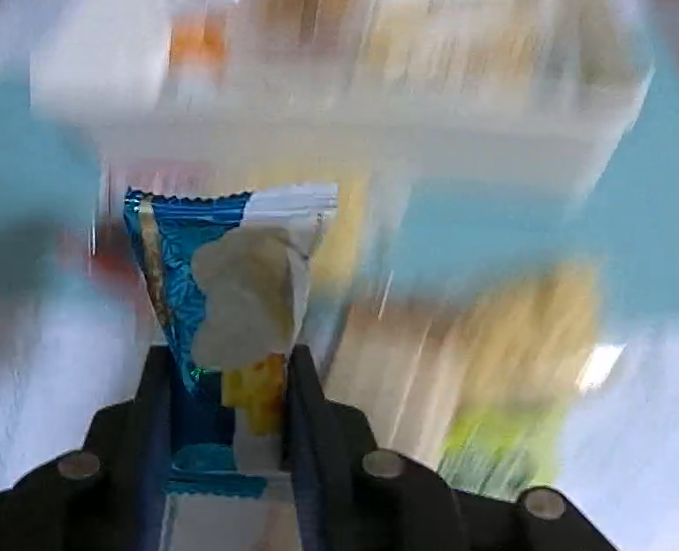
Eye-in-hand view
The camera is separated from the spot at pixel (x=519, y=282) by 22.2 cm.
The distance of the spot at pixel (x=469, y=40) from the spot at pixel (x=519, y=282) is about 13.0 cm.
In the depth comparison of the spot at pixel (x=397, y=522) and the spot at pixel (x=601, y=210), the closer one is the spot at pixel (x=397, y=522).
From where the picture was taken, the spot at pixel (x=30, y=202) is about 32.2 cm away.
